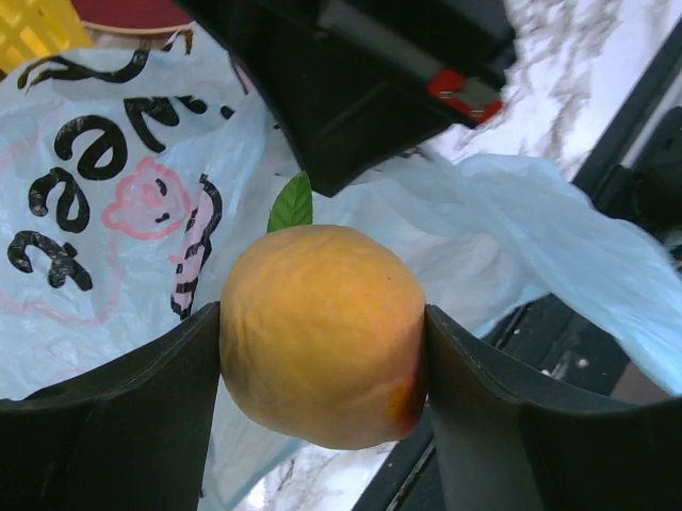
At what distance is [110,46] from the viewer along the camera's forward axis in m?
0.348

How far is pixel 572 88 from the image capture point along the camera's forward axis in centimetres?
41.9

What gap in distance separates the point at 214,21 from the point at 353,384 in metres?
0.098

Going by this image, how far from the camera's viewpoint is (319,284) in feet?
0.383

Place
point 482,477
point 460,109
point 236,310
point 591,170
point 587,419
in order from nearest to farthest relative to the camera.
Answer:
point 587,419 < point 482,477 < point 460,109 < point 236,310 < point 591,170

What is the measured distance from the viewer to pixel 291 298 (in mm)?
116

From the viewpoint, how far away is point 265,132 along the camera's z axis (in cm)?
15.4

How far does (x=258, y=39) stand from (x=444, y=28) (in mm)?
51

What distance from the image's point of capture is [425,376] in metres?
0.127

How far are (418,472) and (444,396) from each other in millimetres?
329

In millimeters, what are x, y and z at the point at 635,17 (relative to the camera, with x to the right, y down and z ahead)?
(304, -254, 431)

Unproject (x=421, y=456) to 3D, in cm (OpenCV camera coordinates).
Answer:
(7.3, 18.3, 38.9)

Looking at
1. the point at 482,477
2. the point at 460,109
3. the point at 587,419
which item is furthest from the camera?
the point at 460,109

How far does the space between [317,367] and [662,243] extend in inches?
17.81

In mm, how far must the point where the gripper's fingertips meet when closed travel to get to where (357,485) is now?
298

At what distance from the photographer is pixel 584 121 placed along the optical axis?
1.380 ft

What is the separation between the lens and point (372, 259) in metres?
0.128

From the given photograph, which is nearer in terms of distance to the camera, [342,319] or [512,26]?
[512,26]

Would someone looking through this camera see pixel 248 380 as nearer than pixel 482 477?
No

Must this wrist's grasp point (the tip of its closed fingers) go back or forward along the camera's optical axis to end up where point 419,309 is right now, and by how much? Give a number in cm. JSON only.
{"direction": "back", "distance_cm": 2.0}

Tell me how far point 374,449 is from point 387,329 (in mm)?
308

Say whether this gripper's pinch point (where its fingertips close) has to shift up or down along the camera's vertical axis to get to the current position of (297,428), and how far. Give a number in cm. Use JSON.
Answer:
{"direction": "down", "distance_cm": 2.9}

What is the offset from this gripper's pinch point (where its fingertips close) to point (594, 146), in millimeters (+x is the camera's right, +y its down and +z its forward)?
(262, -136, 273)

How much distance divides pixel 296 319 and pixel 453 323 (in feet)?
0.148

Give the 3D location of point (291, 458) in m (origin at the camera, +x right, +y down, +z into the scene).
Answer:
(-0.047, 0.176, 0.370)

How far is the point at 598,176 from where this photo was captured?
42.4cm

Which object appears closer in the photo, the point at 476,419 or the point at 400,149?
the point at 476,419
